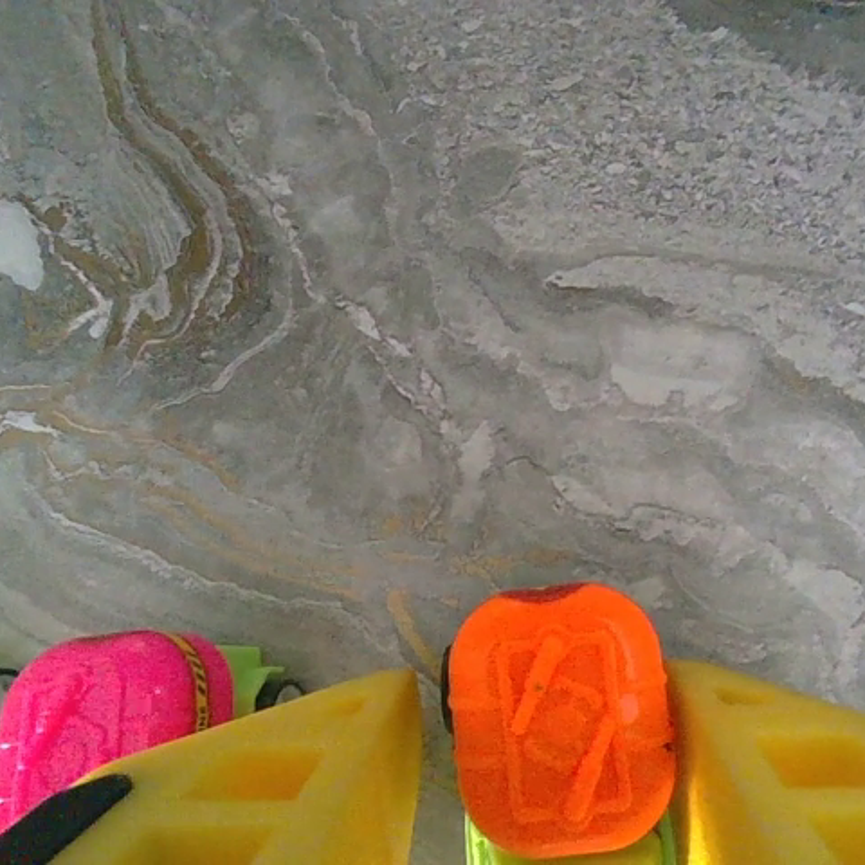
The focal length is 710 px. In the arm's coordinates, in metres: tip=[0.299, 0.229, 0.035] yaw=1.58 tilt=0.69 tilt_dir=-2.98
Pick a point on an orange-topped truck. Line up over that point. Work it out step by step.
Orange-topped truck: at (563, 739)
Spot straight below the gripper: (540, 699)
Gap right in the picture ≈ 0.004 m
Gap up in the picture ≈ -0.002 m
Picture right, in the arm's axes = (cos(yaw), sin(yaw)) = (cos(1.58), sin(1.58)) = (-0.009, 1.000)
Picture up, in the arm's axes = (-sin(yaw), cos(yaw)) = (-1.000, -0.009)
Move = gap right * picture right + gap up * picture up = 0.004 * (-0.009, 1.000) + (-0.002) * (-1.000, -0.009) = (0.002, 0.004) m
Goal = tip + move = (0.299, 0.229) + (0.002, 0.004) = (0.301, 0.233) m
Length of the move = sqrt(0.002^2 + 0.004^2) = 0.004 m
Lined up before moving (within 0.02 m)? 0.004 < 0.02, so yes
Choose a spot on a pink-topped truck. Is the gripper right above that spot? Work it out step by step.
Pink-topped truck: at (107, 721)
Spot straight below the gripper: (540, 699)
Gap right in the picture ≈ -0.051 m
Gap up in the picture ≈ -0.001 m
Picture right, in the arm's axes = (cos(yaw), sin(yaw)) = (cos(1.58), sin(1.58)) = (-0.009, 1.000)
Picture up, in the arm's axes = (-sin(yaw), cos(yaw)) = (-1.000, -0.009)
Move = gap right * picture right + gap up * picture up = -0.051 * (-0.009, 1.000) + (-0.001) * (-1.000, -0.009) = (0.001, -0.051) m
Goal = tip + move = (0.299, 0.229) + (0.001, -0.051) = (0.300, 0.178) m
Length of the move = sqrt(0.001^2 + (-0.051)^2) = 0.051 m
Lined up (within 0.02 m)? 0.051 >= 0.02, so no
